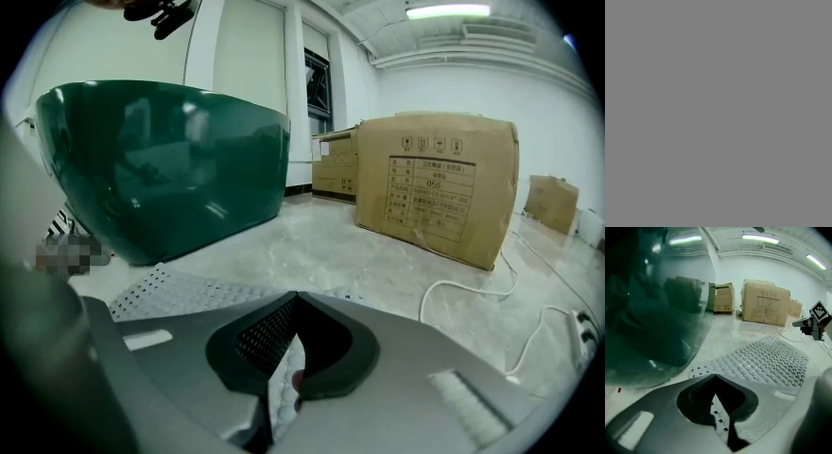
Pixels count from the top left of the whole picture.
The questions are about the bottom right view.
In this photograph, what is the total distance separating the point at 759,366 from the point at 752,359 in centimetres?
4.4

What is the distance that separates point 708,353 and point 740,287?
10.742 ft

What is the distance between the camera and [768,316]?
672 mm

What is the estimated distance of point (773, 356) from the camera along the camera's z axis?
29.2 centimetres

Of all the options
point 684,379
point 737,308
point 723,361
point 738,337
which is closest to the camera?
point 684,379

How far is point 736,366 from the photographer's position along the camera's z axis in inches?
10.33

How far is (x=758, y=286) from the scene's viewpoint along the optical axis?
545 mm

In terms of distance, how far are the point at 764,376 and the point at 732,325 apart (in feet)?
1.832

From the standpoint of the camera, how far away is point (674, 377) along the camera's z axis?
8.27 inches

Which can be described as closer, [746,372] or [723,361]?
[746,372]

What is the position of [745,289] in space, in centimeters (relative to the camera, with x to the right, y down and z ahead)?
(29.9, -55.4, 60.9)

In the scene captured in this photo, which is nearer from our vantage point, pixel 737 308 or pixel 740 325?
pixel 740 325

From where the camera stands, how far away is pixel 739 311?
1094mm

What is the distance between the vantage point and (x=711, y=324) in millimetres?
717

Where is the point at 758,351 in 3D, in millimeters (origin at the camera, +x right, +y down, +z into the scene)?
(213, 59, 329)

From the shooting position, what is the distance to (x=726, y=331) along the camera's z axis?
556mm

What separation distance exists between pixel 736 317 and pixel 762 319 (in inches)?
15.11
